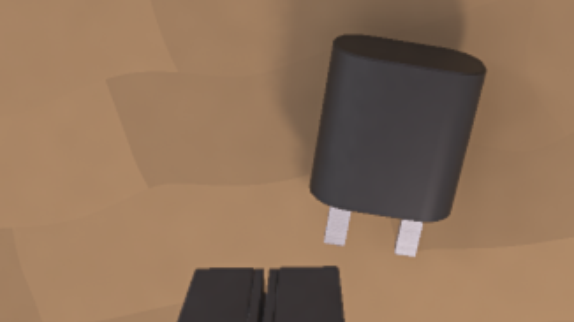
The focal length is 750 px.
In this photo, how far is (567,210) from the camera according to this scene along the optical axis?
9.29 inches

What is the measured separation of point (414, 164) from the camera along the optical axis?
0.21 metres

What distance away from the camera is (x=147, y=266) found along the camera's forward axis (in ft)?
0.84

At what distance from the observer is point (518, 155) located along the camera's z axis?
230 mm

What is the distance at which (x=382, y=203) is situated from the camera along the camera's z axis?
0.21 meters

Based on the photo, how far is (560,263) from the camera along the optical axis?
244 millimetres

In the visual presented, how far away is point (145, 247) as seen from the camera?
0.833 feet

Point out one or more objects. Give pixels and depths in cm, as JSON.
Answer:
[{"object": "plug", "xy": [393, 132], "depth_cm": 20.3}]

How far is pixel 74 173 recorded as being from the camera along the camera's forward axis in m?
0.24
